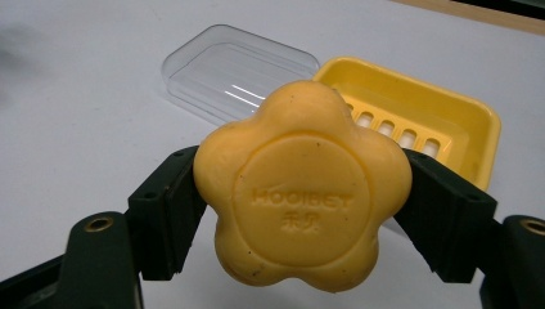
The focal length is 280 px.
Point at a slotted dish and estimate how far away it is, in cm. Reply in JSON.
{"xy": [418, 121], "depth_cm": 21.8}
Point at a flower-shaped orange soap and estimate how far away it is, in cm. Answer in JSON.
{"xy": [302, 187], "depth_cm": 6.8}
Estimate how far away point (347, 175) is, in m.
0.068
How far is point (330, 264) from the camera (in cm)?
7.1
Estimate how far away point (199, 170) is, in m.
0.073
